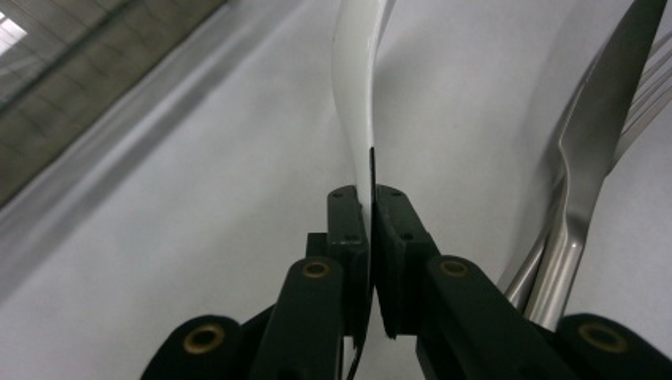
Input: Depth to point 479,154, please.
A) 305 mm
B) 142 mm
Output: B) 142 mm
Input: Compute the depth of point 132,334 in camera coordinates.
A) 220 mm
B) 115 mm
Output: B) 115 mm
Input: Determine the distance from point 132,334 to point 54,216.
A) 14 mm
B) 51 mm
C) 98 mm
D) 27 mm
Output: B) 51 mm
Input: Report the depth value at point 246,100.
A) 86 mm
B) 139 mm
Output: B) 139 mm
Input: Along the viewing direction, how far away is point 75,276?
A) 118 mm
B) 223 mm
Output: A) 118 mm
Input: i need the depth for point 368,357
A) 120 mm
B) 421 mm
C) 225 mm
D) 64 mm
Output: A) 120 mm
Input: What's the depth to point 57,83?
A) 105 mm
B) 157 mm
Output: A) 105 mm
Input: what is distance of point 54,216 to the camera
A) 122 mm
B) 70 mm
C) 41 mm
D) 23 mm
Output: A) 122 mm
